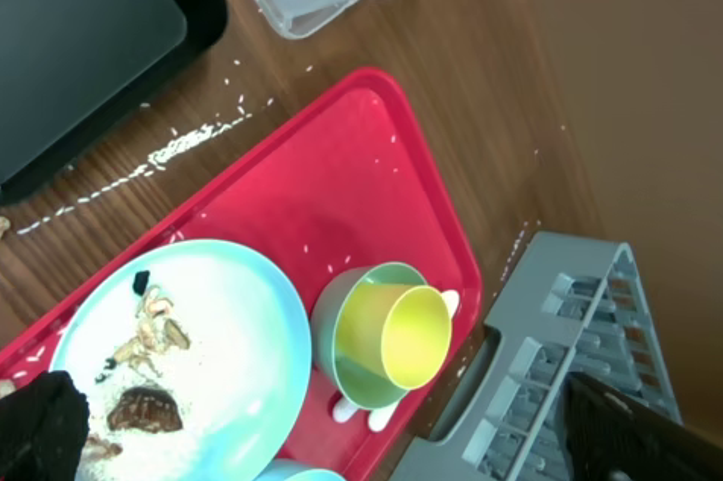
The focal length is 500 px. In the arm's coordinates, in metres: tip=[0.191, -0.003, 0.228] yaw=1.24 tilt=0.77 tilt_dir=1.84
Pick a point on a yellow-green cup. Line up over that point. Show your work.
Yellow-green cup: at (383, 348)
Spot straight below the gripper: (57, 261)
Gap right in the picture ≈ 0.180 m
Gap up in the picture ≈ -0.063 m
Picture right, in the arm's axes = (cos(yaw), sin(yaw)) = (cos(1.24), sin(1.24)) = (0.325, 0.946)
Picture up, in the arm's axes = (-sin(yaw), cos(yaw)) = (-0.946, 0.325)
Move = gap right * picture right + gap up * picture up = 0.180 * (0.325, 0.946) + (-0.063) * (-0.946, 0.325) = (0.118, 0.150) m
New position = tip + move = (0.191, -0.003) + (0.118, 0.150) = (0.309, 0.147) m
Distance to move = sqrt(0.118^2 + 0.150^2) = 0.191 m
Lined up before moving (within 0.02 m)? 0.191 >= 0.02, so no
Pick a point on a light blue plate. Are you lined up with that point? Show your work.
Light blue plate: at (227, 287)
Spot straight below the gripper: (57, 261)
Gap right in the picture ≈ 0.105 m
Gap up in the picture ≈ -0.024 m
Picture right, in the arm's axes = (cos(yaw), sin(yaw)) = (cos(1.24), sin(1.24)) = (0.325, 0.946)
Picture up, in the arm's axes = (-sin(yaw), cos(yaw)) = (-0.946, 0.325)
Move = gap right * picture right + gap up * picture up = 0.105 * (0.325, 0.946) + (-0.024) * (-0.946, 0.325) = (0.057, 0.092) m
New position = tip + move = (0.191, -0.003) + (0.057, 0.092) = (0.248, 0.089) m
Distance to move = sqrt(0.057^2 + 0.092^2) = 0.108 m
Lined up (within 0.02 m)? 0.108 >= 0.02, so no
